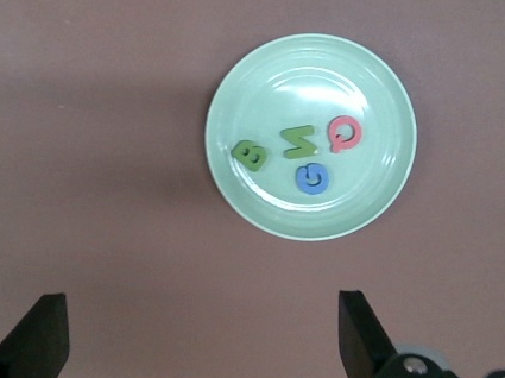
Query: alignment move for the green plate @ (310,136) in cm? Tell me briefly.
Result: Just 9.0 centimetres to the right and 2.1 centimetres up.
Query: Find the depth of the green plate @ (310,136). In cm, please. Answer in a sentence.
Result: It's 45.4 centimetres away.
